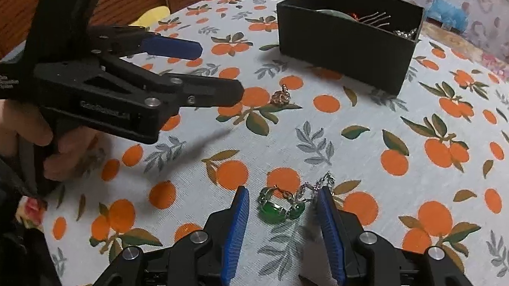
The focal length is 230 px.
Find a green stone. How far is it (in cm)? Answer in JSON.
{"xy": [270, 213], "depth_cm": 12.8}
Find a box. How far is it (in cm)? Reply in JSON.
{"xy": [373, 55], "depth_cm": 17.4}
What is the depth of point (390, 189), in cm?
13.4
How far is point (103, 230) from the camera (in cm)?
11.6
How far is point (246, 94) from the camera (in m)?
0.193
